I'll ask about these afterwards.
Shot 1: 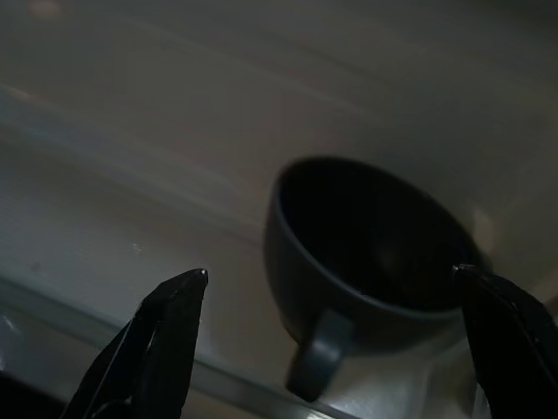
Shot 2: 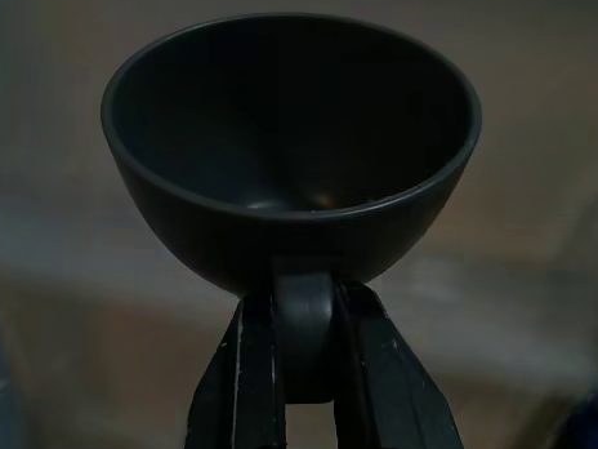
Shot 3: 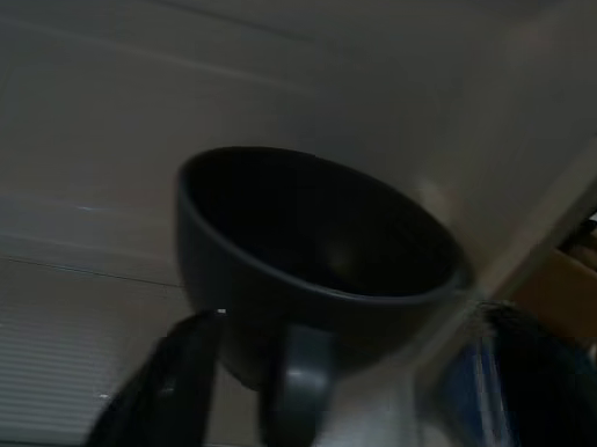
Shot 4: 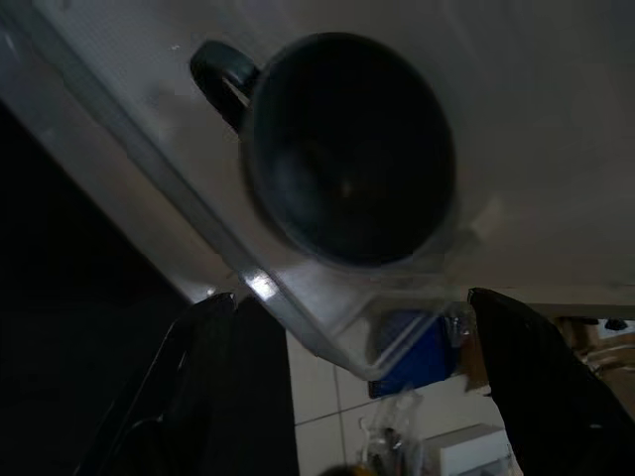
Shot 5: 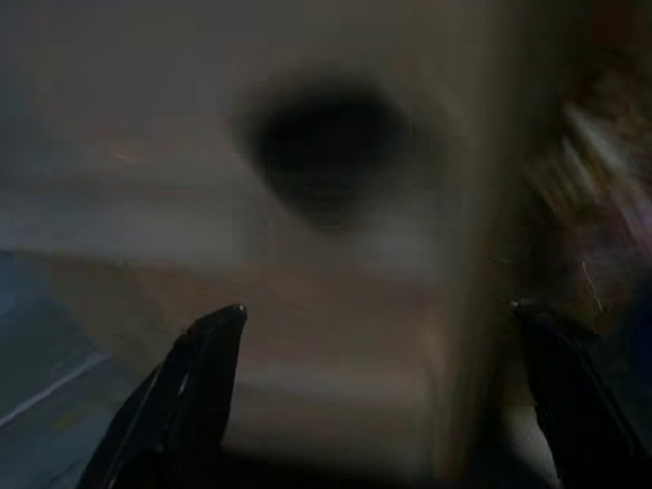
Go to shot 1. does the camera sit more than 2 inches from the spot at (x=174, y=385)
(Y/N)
Y
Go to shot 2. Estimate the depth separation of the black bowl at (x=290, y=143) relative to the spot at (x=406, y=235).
By about 2.6 inches.
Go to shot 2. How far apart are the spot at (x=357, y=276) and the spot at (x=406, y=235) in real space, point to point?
It's about 0.5 inches.
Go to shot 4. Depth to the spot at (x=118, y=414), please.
Somewhere near 2.6 inches.
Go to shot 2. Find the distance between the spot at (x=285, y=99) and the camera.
I'd say 6.4 inches.
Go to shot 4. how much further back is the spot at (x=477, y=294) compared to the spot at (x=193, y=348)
About 1.1 inches further away.
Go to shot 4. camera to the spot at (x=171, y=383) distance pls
About 2.7 inches from the camera.
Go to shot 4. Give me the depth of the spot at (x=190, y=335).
Looks like 3.1 inches.
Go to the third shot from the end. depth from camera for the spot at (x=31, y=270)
Roughly 9.5 inches from the viewpoint.
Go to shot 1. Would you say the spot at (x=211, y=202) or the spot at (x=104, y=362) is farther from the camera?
Probably the spot at (x=211, y=202).
